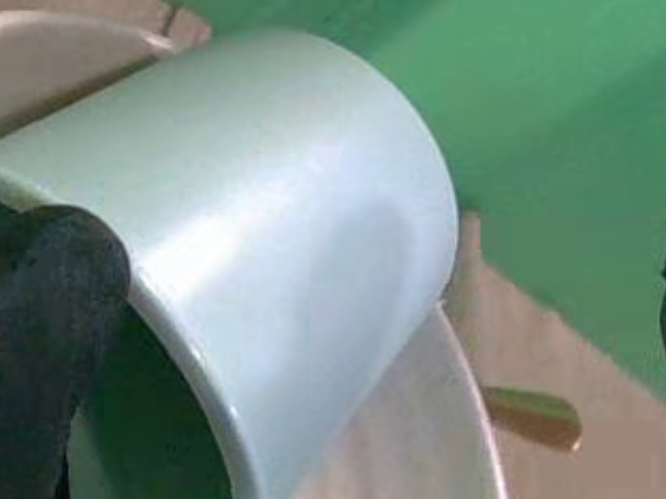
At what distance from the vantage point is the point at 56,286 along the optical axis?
3.31 inches

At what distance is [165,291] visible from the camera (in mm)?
125

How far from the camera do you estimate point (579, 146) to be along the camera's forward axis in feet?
1.272

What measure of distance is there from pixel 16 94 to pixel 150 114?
0.040 m

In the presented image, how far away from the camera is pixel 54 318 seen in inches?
3.30

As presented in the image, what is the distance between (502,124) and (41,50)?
0.801ft

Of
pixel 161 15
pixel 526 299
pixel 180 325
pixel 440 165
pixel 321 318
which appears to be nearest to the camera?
pixel 180 325

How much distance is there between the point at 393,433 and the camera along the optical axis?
0.222 metres

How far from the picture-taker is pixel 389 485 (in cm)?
21.7

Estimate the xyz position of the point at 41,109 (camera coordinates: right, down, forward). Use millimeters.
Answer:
(-61, -29, 179)

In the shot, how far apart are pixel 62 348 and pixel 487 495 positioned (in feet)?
0.497

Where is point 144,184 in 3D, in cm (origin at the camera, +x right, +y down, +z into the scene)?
(-3.0, -1.0, 13.6)

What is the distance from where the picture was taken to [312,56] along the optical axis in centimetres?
17.9

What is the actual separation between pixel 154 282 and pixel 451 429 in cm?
11.9

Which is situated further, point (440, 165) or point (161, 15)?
point (161, 15)

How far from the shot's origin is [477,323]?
39.4cm

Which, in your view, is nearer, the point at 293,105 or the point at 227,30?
the point at 293,105

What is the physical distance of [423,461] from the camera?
0.219 meters

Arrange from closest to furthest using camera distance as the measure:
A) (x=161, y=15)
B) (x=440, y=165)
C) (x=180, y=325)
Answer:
(x=180, y=325), (x=440, y=165), (x=161, y=15)

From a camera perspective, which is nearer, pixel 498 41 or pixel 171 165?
pixel 171 165

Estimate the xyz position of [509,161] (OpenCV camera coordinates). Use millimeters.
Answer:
(79, -40, 395)

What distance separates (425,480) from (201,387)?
0.108m
